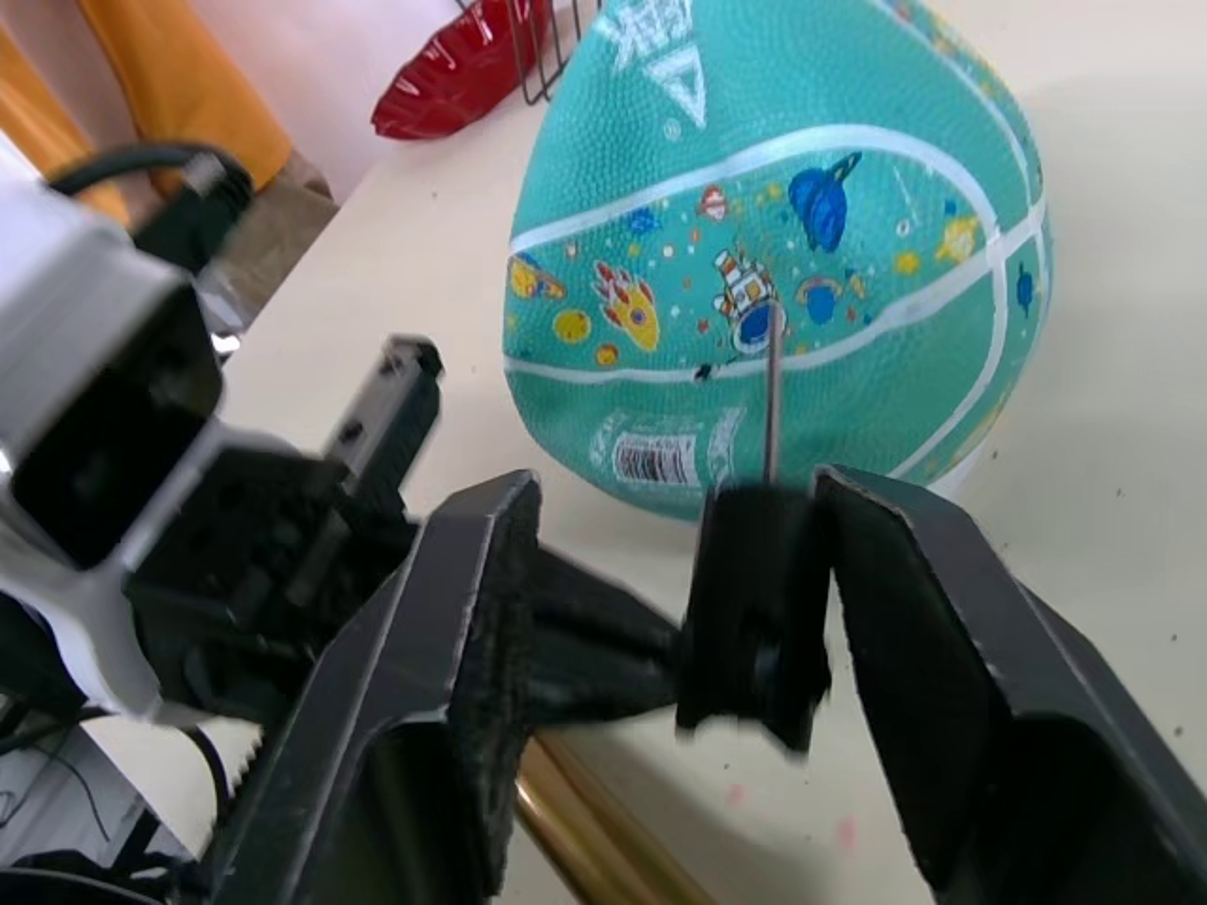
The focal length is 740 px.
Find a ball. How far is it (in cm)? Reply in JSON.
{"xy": [793, 225], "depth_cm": 18.8}
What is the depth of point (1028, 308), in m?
0.184
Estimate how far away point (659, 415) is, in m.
0.220
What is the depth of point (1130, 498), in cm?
21.5
